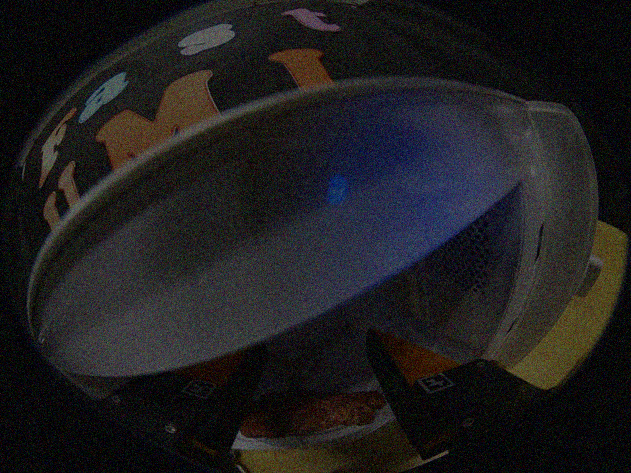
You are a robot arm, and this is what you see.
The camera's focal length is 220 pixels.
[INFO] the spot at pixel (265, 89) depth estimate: 37.5 centimeters
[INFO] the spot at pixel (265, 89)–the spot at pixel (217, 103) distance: 11.9 centimeters
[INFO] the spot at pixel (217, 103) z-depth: 34.9 centimeters
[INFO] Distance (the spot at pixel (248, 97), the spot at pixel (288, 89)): 10.0 centimeters
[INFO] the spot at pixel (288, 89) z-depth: 39.3 centimeters
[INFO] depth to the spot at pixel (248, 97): 37.0 centimeters
